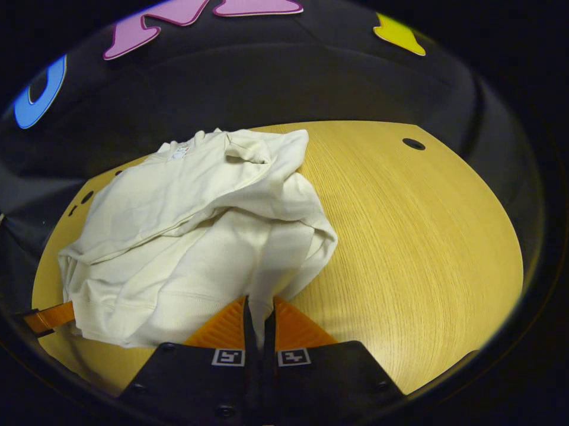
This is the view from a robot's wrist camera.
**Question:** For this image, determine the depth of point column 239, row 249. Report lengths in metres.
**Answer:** Roughly 0.169 metres.

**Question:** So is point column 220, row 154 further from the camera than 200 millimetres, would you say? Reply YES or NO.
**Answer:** YES

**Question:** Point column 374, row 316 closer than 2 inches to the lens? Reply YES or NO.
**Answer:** NO

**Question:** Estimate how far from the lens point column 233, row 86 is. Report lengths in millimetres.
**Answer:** It's about 295 millimetres away.

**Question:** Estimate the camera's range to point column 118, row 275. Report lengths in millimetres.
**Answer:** Somewhere near 161 millimetres.

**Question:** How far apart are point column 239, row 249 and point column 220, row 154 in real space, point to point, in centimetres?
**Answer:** Estimated: 23.7 centimetres.

